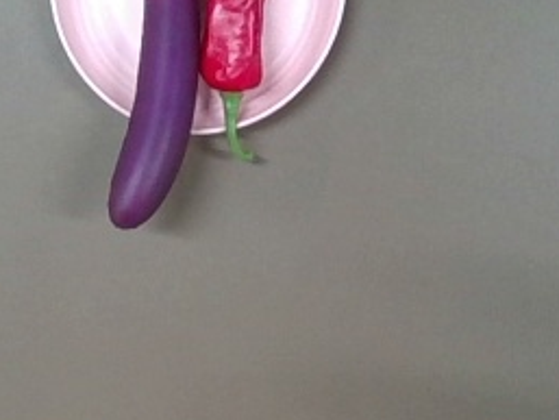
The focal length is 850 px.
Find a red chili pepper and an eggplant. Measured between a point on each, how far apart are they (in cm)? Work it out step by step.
Red chili pepper: pixel (233, 59), depth ≈ 54.2 cm
Eggplant: pixel (170, 40), depth ≈ 53.5 cm
Difference across the image ≈ 4.2 cm
Depth difference = 54.2 - 53.5 = 0.7 cm
Total distance = √(difference across the image² + depth difference²) = √(4.2² + 0.7²) = 4.3 cm
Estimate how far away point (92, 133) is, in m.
0.61
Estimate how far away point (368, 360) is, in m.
0.63
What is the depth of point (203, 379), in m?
0.64
